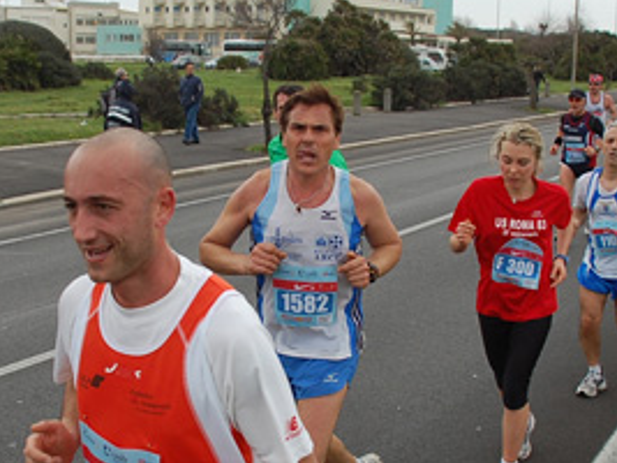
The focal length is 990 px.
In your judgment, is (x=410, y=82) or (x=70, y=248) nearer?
(x=70, y=248)

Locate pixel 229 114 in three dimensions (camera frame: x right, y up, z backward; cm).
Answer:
(-218, 321, -2739)

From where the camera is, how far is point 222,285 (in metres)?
2.32

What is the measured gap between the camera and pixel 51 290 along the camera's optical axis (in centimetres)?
938

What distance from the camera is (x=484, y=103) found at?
41.7 m

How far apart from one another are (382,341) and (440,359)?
624mm

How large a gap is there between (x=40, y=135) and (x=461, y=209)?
18.2 m

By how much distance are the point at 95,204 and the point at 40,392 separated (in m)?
4.65

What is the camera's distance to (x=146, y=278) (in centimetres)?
222

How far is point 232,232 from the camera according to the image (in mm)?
4357

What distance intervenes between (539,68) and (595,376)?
35.7 metres

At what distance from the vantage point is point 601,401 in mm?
6546

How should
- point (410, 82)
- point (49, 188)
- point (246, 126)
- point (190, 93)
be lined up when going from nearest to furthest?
point (49, 188) → point (190, 93) → point (246, 126) → point (410, 82)

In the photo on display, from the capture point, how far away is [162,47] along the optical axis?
62034 millimetres

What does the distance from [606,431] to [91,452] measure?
14.2 ft

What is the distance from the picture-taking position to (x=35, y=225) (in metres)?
13.5

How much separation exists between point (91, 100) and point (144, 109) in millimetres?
10858

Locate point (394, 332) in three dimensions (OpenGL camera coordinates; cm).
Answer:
(70, -83, -816)

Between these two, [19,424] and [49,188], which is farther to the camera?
[49,188]

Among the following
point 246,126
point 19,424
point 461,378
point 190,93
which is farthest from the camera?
point 246,126

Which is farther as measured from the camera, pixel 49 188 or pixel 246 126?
pixel 246 126

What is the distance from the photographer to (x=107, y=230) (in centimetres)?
212

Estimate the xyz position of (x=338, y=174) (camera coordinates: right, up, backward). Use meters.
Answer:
(0.13, 0.24, -4.24)
